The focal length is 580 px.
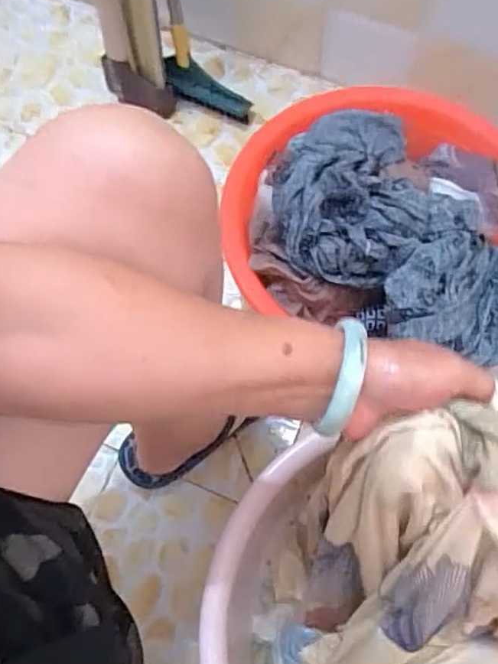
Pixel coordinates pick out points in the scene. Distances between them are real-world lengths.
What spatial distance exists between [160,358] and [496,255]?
48.0 centimetres

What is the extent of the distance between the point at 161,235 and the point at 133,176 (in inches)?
1.47

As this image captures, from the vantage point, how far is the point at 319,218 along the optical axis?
24.10 inches

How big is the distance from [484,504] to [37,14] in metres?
0.993

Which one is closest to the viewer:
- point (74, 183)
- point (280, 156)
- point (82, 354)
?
point (82, 354)

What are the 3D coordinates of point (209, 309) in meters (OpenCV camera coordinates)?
(-0.020, -0.013, 0.327)

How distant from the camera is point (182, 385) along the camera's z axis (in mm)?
313

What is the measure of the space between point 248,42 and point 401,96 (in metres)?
0.294

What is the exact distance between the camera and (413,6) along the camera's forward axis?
74.9 centimetres

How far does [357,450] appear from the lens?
0.380 m

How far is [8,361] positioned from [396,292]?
0.402m

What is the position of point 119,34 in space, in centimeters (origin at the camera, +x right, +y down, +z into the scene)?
(-17.4, -41.2, 80.7)

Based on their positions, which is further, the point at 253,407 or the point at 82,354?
the point at 253,407

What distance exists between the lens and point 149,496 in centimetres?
70.8

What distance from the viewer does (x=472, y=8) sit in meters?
0.722

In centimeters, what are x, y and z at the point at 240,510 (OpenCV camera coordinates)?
(-0.5, 17.2, 56.4)

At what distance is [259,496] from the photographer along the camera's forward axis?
0.577 meters

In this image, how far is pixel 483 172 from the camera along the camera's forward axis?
0.708 m

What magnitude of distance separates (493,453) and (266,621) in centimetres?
37.1

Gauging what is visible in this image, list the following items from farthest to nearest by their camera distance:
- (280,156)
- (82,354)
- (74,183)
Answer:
(280,156) → (74,183) → (82,354)

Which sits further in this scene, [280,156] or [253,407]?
[280,156]

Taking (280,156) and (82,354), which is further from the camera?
(280,156)

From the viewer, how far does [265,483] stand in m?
0.576
